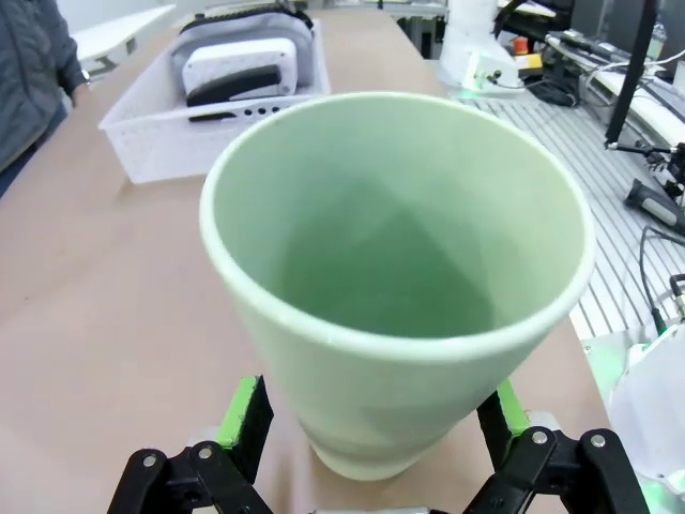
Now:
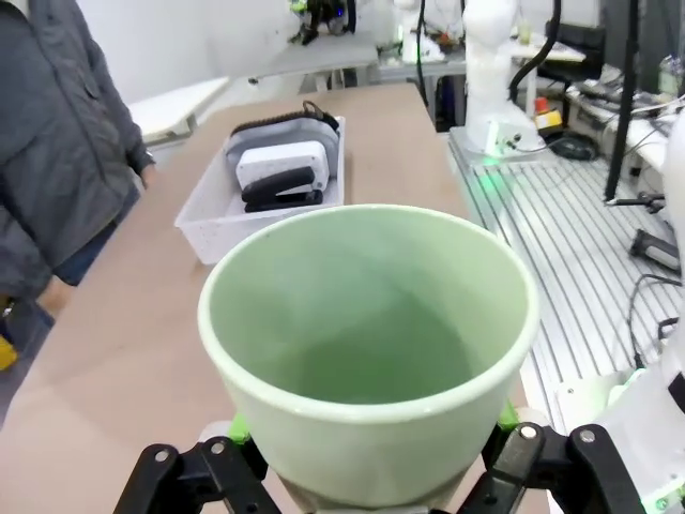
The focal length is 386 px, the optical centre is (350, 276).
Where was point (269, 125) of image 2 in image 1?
[227, 20]
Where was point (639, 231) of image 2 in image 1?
[636, 181]
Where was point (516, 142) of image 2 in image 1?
[496, 78]
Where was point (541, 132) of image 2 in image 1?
[520, 72]
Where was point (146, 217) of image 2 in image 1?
[69, 137]
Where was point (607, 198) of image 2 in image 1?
[609, 140]
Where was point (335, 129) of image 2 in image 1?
[309, 27]
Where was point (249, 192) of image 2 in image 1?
[197, 95]
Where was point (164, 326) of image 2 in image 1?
[79, 265]
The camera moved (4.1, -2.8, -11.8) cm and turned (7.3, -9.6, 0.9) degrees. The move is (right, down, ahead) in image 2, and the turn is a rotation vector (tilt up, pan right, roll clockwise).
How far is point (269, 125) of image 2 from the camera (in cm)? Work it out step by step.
Match in image 1: (227, 20)
Lens distortion: too large to triangulate
Depth ≈ 57.1 cm
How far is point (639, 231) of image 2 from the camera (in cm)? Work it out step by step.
Match in image 1: (636, 181)
Lens distortion: too large to triangulate
Depth ≈ 57.0 cm
